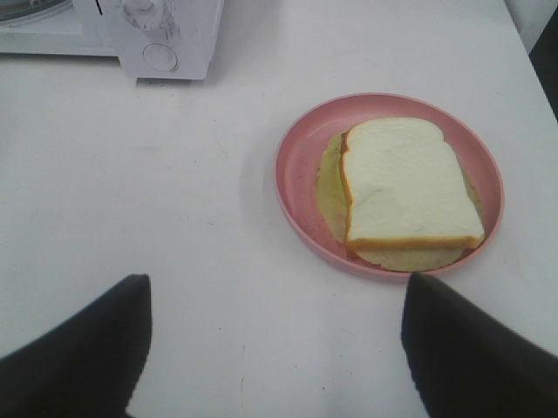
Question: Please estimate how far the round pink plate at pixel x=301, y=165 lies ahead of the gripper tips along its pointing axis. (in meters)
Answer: 0.309

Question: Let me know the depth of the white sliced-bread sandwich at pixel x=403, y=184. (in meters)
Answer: 0.368

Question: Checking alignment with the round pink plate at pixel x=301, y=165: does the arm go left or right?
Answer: right

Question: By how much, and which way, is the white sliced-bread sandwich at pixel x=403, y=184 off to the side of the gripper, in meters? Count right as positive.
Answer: +0.110

